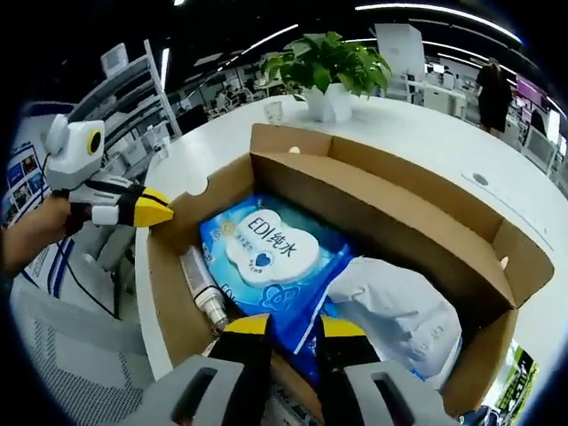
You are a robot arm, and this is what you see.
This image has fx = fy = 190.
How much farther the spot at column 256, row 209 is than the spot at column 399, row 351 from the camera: 14.8 centimeters.
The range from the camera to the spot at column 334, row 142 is 29.0 centimeters.
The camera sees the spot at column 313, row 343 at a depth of 10.8 centimeters.
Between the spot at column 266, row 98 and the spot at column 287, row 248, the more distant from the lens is the spot at column 266, row 98.
